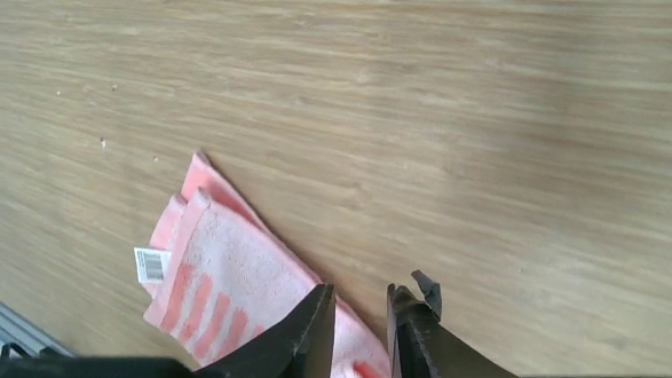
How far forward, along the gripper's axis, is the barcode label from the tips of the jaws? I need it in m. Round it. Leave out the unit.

0.14

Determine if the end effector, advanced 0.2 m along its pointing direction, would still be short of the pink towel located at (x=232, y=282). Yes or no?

No.

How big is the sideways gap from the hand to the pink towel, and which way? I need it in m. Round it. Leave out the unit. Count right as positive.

-0.09

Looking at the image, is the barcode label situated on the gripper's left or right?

left

